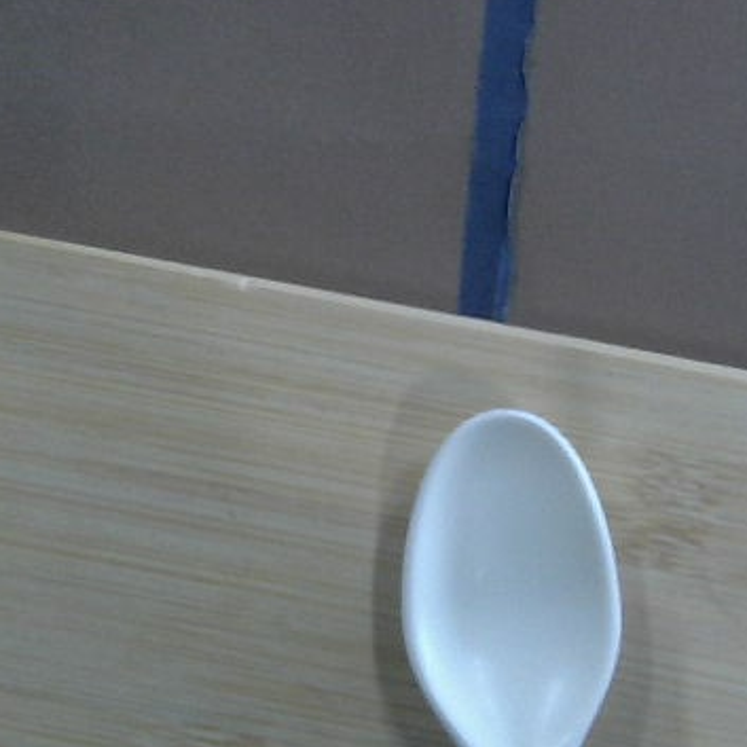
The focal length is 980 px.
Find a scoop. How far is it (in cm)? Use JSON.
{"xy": [511, 559], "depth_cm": 15.4}
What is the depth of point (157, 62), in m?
0.185
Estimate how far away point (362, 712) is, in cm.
15.8
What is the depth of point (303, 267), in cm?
18.1
